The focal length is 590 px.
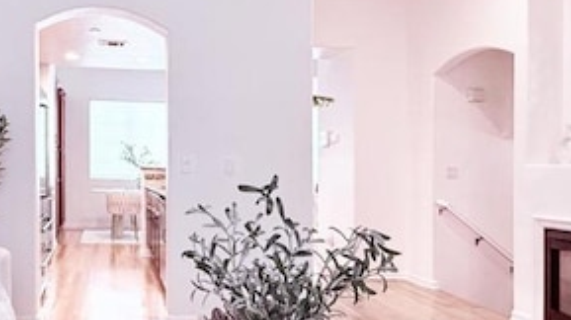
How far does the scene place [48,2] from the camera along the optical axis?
11.8 feet

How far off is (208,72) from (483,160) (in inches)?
119

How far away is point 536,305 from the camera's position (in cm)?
461

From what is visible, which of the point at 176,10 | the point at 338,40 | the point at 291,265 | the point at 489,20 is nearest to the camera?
the point at 291,265

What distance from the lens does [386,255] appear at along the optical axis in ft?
4.35

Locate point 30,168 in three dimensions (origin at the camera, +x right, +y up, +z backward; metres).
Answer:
(-1.64, -0.06, -3.58)

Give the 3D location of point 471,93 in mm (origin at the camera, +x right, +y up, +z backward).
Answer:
(1628, 613, -5824)

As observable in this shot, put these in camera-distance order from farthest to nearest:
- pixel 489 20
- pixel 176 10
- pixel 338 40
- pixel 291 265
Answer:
pixel 338 40, pixel 489 20, pixel 176 10, pixel 291 265

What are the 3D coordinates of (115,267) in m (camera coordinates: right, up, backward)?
(-1.76, -1.11, -5.93)

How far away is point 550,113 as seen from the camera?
469cm

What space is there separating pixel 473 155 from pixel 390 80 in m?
1.01

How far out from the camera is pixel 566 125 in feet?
15.3

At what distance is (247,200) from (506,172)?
289 centimetres

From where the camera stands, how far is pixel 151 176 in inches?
306

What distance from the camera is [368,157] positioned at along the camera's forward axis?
595cm

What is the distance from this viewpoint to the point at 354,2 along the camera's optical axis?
594 cm

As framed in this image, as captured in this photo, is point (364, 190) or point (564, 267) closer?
point (564, 267)

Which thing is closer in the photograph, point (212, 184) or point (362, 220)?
point (212, 184)

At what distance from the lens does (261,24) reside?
4.07 meters

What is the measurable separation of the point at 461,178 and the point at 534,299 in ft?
4.73

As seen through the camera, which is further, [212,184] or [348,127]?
[348,127]

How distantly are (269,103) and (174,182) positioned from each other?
84 cm

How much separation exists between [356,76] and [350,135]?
0.57 metres
